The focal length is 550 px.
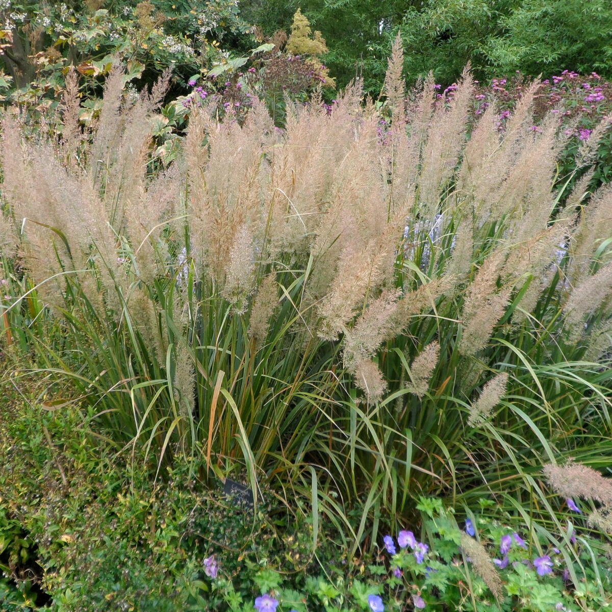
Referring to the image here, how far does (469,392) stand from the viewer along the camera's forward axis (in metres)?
2.02

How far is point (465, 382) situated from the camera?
1.99m

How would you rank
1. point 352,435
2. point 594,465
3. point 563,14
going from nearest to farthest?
1. point 352,435
2. point 594,465
3. point 563,14

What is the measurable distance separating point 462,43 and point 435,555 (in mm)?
11450

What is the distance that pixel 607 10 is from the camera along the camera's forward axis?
9.32m

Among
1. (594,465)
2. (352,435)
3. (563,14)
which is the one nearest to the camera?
(352,435)

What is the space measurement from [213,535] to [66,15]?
8.57 meters

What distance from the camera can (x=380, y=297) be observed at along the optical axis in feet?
5.61

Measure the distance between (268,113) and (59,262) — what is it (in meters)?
1.26

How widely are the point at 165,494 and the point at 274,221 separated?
926 mm

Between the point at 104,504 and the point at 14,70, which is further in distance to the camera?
the point at 14,70

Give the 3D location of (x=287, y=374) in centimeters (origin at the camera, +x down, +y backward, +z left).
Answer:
(24, -196, 6)

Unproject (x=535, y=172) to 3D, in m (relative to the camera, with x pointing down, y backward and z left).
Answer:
(-0.55, -2.27, -0.95)

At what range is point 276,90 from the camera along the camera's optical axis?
5.59 metres

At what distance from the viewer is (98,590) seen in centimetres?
146

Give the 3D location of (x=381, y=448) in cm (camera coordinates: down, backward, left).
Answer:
(43, -165, -23)

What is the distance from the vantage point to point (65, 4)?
8094 millimetres

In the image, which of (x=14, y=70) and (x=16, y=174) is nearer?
(x=16, y=174)

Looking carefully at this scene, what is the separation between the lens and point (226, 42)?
1005cm

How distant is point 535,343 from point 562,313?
0.60 feet

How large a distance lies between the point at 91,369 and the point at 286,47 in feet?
20.4

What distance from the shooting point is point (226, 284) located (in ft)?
5.25
